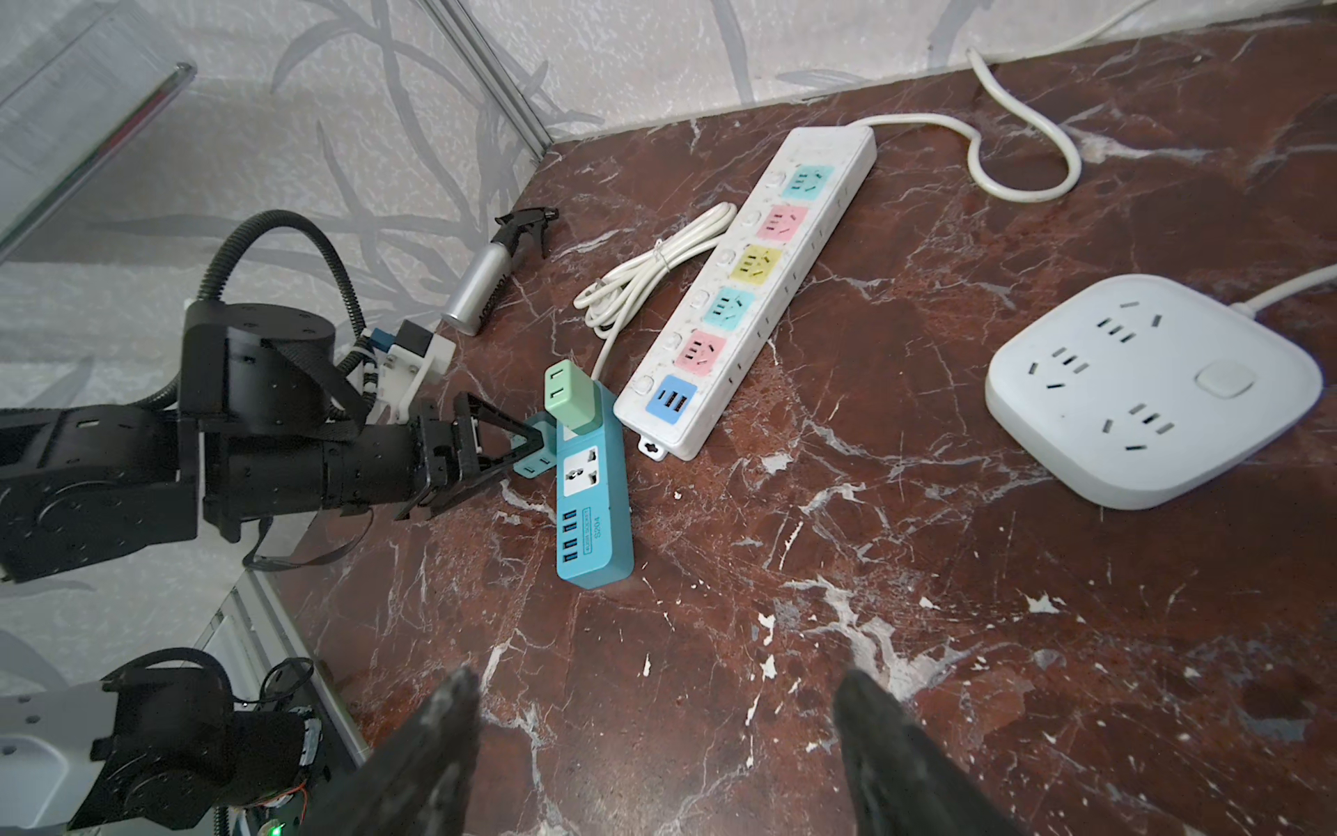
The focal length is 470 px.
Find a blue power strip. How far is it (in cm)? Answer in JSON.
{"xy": [596, 561], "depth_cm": 33.8}
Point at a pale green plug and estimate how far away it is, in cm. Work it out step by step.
Position in the image: (568, 387)
Endpoints: (545, 372), (600, 424)
Apparent size = √((600 - 545)² + (424 - 372)²) = 76 px
True size ≈ 6.0 cm
Depth = focal length × true size / apparent size = 470 × 6.0 / 76 = 37.1 cm
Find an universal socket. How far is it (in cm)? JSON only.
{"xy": [1144, 387], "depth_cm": 22.9}
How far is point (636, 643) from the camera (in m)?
0.331
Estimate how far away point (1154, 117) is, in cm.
31.3
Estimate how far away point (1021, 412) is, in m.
0.250
